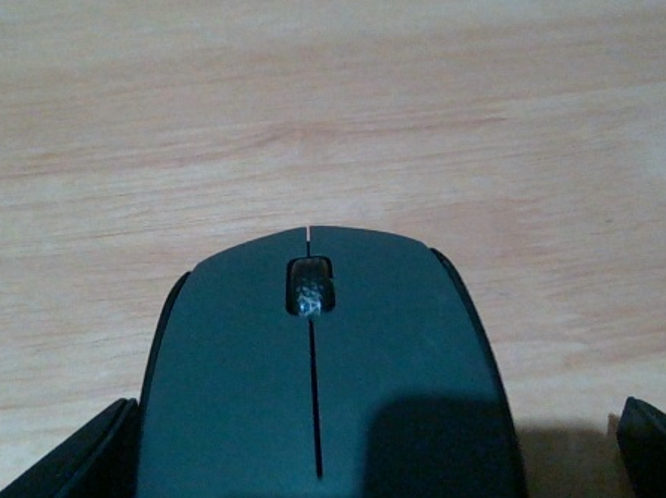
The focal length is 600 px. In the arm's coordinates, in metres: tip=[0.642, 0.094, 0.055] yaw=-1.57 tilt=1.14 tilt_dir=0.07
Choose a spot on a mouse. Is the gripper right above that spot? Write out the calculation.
Mouse: pixel (330, 443)
Where the gripper would land: (364, 417)
Gap right in the image: about -0.004 m
Gap up in the image: about -0.010 m
Image right, in the arm's axes = (cos(yaw), sin(yaw)) = (cos(-1.57), sin(-1.57)) = (0.001, -1.000)
Image up, in the arm's axes = (-sin(yaw), cos(yaw)) = (1.000, 0.001)
Move = gap right * image right + gap up * image up = -0.004 * (0.001, -1.000) + (-0.010) * (1.000, 0.001) = (-0.010, 0.004) m
Goal = tip + move = (0.642, 0.094) + (-0.010, 0.004) = (0.632, 0.098) m
Distance to move = sqrt((-0.010)^2 + 0.004^2) = 0.011 m
Lined up (within 0.02 m)? 0.011 < 0.02, so yes
